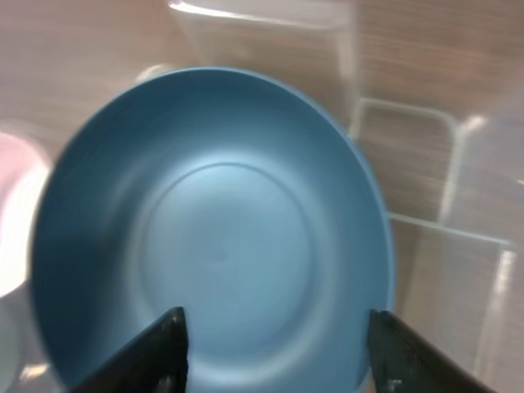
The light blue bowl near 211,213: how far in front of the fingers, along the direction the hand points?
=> 13.0 cm
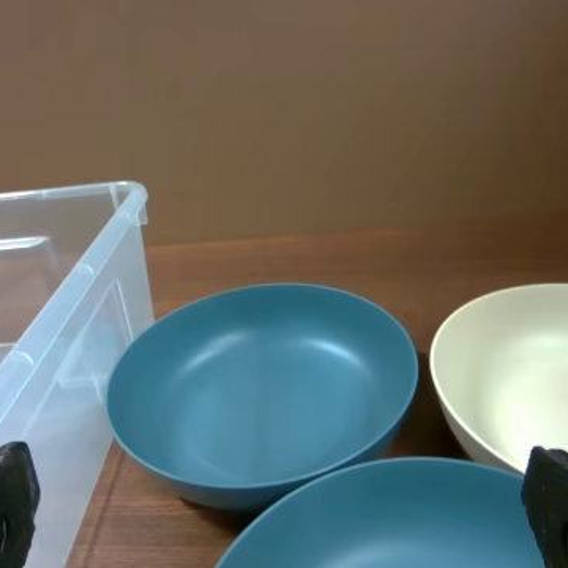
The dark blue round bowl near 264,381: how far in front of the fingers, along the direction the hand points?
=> 24.7 cm
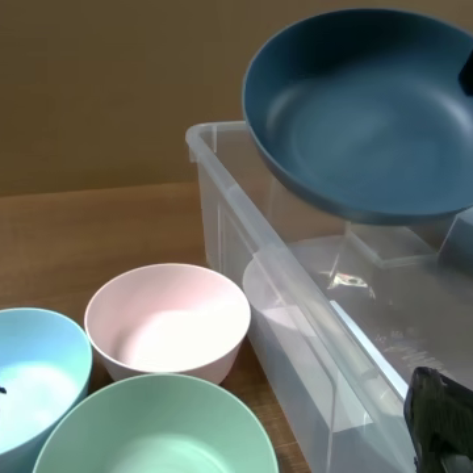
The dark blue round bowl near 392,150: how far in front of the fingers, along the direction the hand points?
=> 25.5 cm
